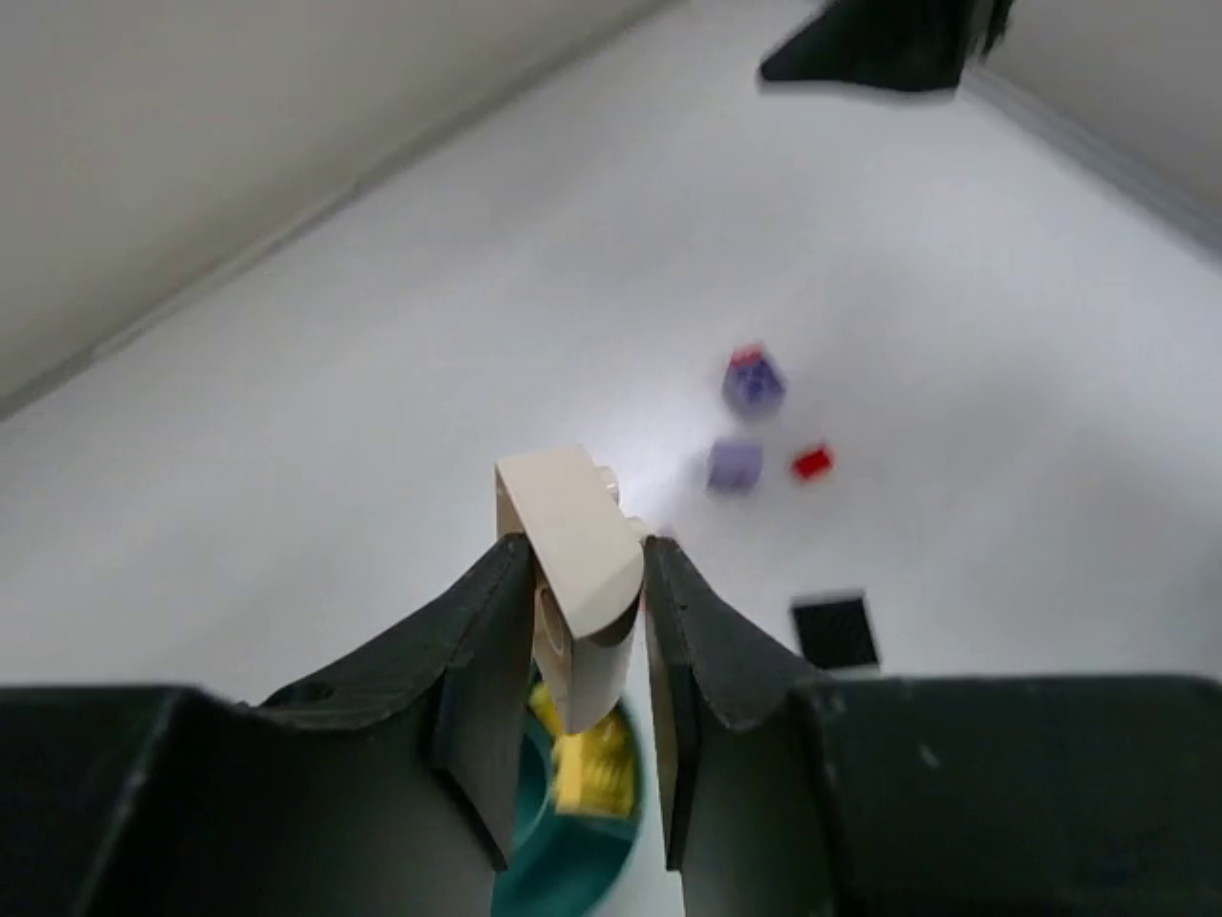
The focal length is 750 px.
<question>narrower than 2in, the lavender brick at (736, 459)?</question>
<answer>yep</answer>
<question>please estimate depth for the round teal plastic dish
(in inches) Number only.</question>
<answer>14.1</answer>
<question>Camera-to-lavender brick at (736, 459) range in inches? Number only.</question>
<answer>18.7</answer>
